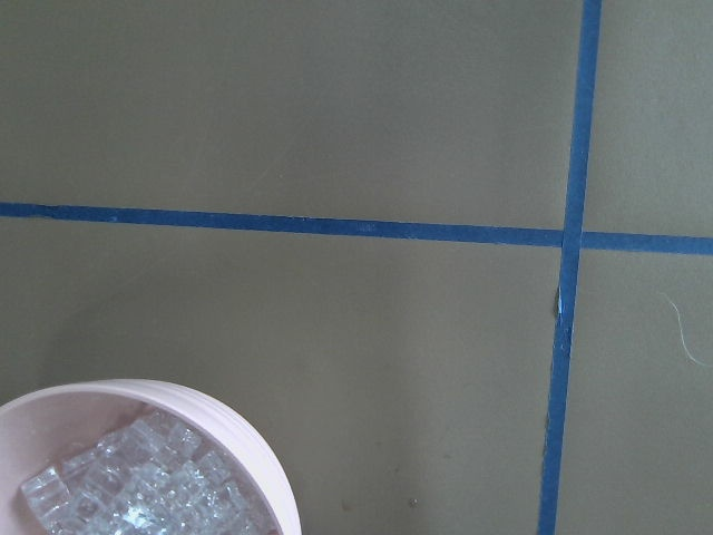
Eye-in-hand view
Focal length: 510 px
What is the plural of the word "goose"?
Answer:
Geese.
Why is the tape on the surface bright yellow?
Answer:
It isn't yellow; the tape is blue.
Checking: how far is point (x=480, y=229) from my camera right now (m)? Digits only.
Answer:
0.310
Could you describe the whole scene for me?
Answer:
A plain grey-brown surface is crossed by strips of blue tape that meet on the right side. In the lower left corner, a pale pink round container, partly cut off by the edge, holds many clear, cube-like pieces. A thin, light-coloured strand lies on the surface at the right.
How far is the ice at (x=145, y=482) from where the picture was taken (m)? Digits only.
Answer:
0.294
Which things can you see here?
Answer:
A pale pink round container, clear cube-like pieces, strips of blue tape and a thin pale strand on a grey-brown surface.
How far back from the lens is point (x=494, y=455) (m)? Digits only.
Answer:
0.318
